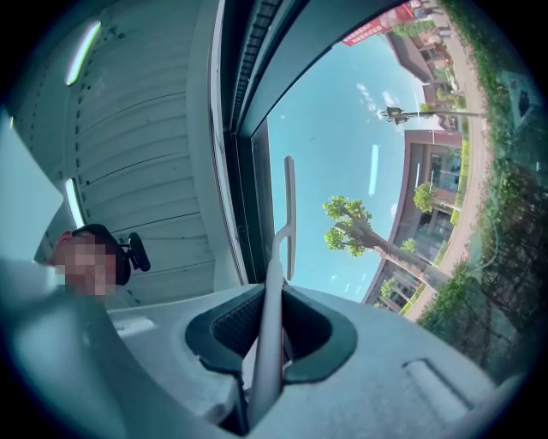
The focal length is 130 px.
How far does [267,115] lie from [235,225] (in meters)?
0.42

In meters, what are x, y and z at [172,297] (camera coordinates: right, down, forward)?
(-1.617, 1.207, 1.567)

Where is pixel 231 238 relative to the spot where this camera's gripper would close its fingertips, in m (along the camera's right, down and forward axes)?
(-0.176, 0.023, 0.428)

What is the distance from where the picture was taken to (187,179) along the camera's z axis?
4.035 ft

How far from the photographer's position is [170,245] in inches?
54.00

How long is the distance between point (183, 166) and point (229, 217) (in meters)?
1.16

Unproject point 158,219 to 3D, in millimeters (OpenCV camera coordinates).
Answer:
(-1360, -22, 1230)

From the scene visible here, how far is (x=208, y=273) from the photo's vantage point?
1.66 metres

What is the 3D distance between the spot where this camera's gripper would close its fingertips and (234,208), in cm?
45.2

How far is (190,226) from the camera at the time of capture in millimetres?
1399

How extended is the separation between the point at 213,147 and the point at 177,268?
1812mm

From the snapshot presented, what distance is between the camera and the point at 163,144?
39.79 inches

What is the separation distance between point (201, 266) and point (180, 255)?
319mm

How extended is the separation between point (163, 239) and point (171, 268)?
0.45m

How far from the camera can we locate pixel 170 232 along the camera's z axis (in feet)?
4.36

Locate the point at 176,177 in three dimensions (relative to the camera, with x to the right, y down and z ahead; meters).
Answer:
(-1.063, -0.467, 1.181)

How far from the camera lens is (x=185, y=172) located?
1195 millimetres

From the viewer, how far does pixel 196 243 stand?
1.49 m

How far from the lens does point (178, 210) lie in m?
1.29

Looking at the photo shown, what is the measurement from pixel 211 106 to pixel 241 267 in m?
0.69
